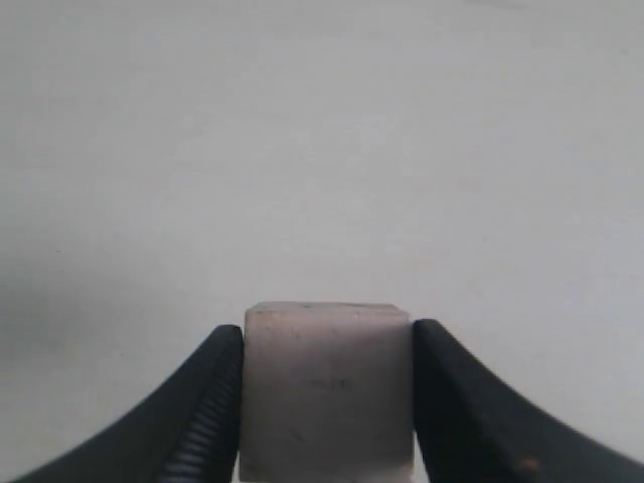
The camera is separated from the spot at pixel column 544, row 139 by 24.4 cm.
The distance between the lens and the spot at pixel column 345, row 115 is 24.5 cm.
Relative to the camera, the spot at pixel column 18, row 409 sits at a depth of 21.7 cm.
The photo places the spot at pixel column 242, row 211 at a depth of 23.5 cm.
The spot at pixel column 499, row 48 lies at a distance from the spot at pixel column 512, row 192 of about 7.5 cm.
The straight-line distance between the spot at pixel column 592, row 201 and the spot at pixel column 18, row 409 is 27.7 cm.
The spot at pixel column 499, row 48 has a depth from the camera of 25.2 cm.
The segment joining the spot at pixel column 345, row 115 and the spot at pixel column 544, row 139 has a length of 9.8 cm.
